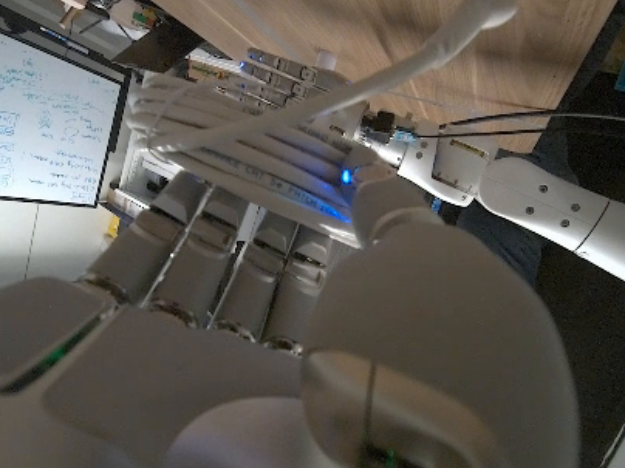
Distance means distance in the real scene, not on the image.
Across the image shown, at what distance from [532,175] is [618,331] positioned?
2279 mm

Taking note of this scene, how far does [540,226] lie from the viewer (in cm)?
43.6

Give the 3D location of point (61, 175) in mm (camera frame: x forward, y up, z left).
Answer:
(1973, 324, 1505)

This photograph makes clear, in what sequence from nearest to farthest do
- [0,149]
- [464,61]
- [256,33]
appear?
[464,61] < [256,33] < [0,149]

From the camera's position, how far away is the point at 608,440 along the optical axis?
2.210 metres

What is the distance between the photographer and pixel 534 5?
0.327 m

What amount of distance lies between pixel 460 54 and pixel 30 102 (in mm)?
2142

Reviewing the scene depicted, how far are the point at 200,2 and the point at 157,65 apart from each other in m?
0.355

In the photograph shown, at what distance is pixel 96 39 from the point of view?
1913 millimetres

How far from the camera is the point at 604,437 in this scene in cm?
221.7

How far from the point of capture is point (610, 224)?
0.398 m

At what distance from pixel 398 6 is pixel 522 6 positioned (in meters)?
0.125

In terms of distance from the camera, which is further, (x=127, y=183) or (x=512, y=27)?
(x=127, y=183)

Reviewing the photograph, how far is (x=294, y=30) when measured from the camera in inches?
22.61

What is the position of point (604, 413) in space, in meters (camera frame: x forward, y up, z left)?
(2.188, -1.021, -1.779)

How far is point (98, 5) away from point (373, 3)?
103.6 cm

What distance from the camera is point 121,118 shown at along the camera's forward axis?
2.151 meters

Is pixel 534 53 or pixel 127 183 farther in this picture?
pixel 127 183

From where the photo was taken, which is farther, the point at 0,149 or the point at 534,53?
the point at 0,149

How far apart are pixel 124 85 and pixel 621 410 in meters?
3.538

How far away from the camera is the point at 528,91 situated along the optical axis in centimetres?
49.6

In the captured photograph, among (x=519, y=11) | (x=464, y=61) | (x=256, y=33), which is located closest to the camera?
(x=519, y=11)

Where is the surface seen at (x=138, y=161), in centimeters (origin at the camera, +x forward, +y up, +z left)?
(243.4, 48.6, 126.9)
